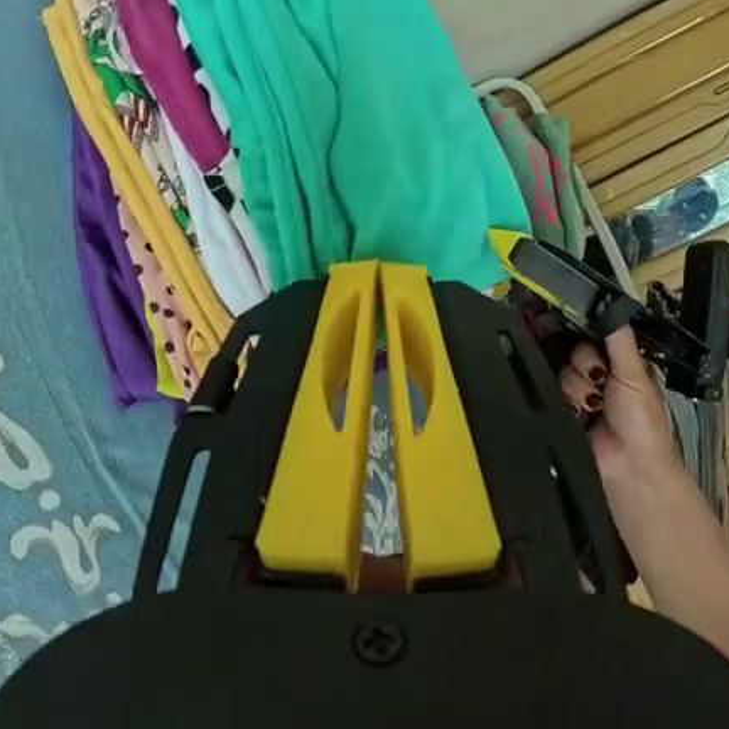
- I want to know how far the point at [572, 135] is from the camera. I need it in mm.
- I'd say 1145 mm.
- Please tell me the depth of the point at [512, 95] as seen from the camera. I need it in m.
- Depth: 1.131 m.
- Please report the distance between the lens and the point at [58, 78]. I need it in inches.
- Depth: 11.3 in.
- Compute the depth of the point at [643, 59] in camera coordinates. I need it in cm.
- Close to 99.2 cm.
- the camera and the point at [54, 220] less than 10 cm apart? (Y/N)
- N.
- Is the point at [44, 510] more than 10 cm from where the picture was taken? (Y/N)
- Y.
